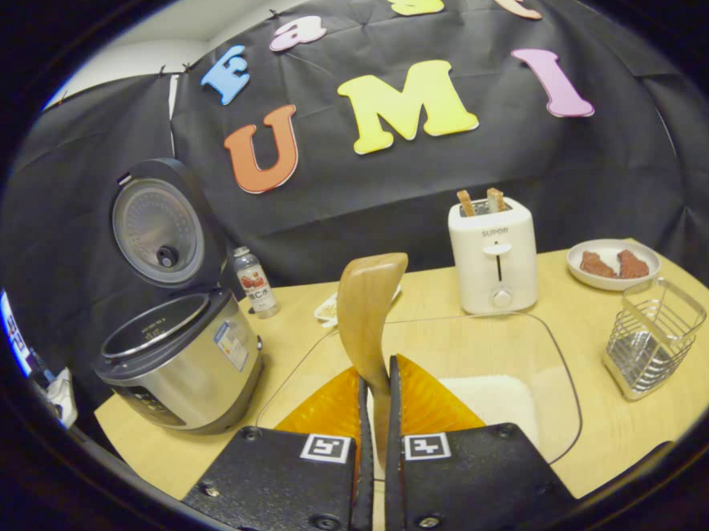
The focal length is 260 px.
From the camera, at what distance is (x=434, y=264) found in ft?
2.285

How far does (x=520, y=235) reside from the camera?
30.5 cm

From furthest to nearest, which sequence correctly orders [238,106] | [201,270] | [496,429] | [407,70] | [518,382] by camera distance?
[238,106], [407,70], [201,270], [518,382], [496,429]

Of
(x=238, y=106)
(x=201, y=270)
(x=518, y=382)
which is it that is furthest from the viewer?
(x=238, y=106)

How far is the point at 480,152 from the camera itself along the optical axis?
1.802 ft

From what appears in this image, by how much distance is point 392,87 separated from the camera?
0.569m

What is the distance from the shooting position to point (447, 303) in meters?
0.463

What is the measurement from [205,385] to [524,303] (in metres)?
0.459

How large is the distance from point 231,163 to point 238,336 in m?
0.761

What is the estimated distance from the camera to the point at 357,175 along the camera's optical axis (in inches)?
26.96

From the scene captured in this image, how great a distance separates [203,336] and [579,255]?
69.4cm

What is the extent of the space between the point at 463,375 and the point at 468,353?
0.134 feet

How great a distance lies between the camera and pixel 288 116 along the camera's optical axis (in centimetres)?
67.9

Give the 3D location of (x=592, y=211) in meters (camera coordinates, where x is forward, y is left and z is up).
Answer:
(0.468, -0.652, 0.173)

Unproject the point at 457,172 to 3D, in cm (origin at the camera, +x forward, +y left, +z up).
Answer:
(59.2, -26.4, 27.6)

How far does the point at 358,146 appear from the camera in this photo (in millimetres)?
661

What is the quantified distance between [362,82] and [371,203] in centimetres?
44.3

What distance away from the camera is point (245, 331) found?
33.1 centimetres

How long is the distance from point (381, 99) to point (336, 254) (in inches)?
21.51

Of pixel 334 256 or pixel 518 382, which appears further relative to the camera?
pixel 334 256

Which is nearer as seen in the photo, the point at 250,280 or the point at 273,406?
the point at 273,406

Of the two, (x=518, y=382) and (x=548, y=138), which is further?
(x=548, y=138)

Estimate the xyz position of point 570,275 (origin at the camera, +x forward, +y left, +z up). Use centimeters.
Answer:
(38.1, -42.9, -2.5)
